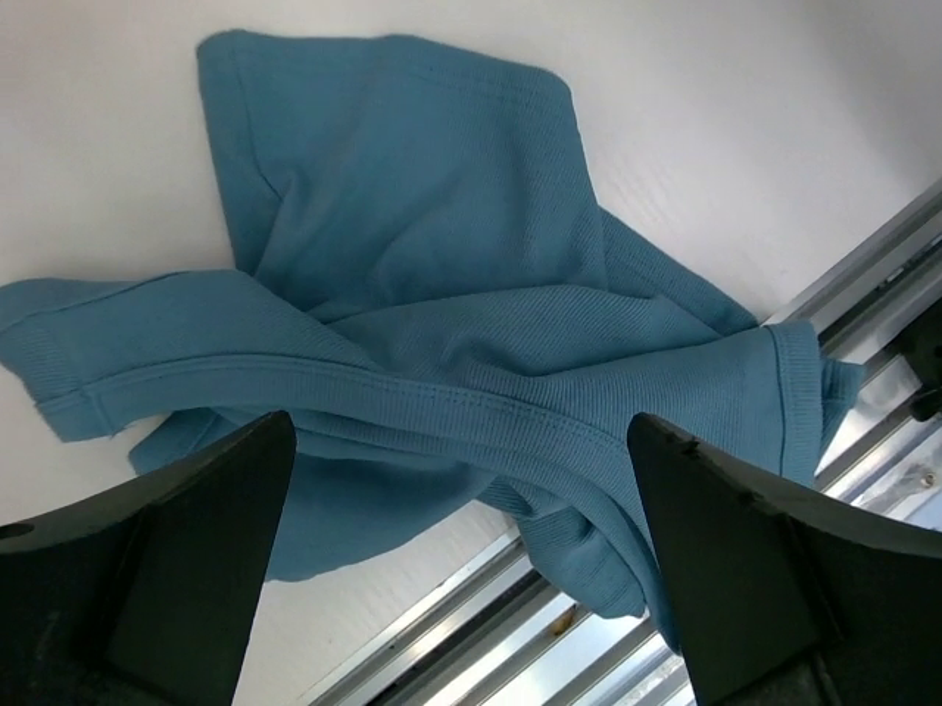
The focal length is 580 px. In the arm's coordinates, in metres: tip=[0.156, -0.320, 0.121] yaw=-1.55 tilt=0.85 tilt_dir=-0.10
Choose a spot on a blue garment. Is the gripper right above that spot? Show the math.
Blue garment: pixel (462, 331)
Where the gripper would land: (446, 410)
Gap right in the image ≈ 0.008 m
Gap up in the image ≈ 0.028 m
Image right, in the arm's axes = (cos(yaw), sin(yaw)) = (cos(-1.55), sin(-1.55)) = (0.021, -1.000)
Image up, in the arm's axes = (-sin(yaw), cos(yaw)) = (1.000, 0.021)
Move = gap right · image right + gap up · image up = 0.008 · (0.021, -1.000) + 0.028 · (1.000, 0.021) = (0.028, -0.007) m
Target = tip + move = (0.156, -0.320) + (0.028, -0.007) = (0.184, -0.327) m
Distance to move = √(0.028² + (-0.007)²) = 0.029 m
Lined up (within 0.02 m)? 0.029 ≥ 0.02, so no
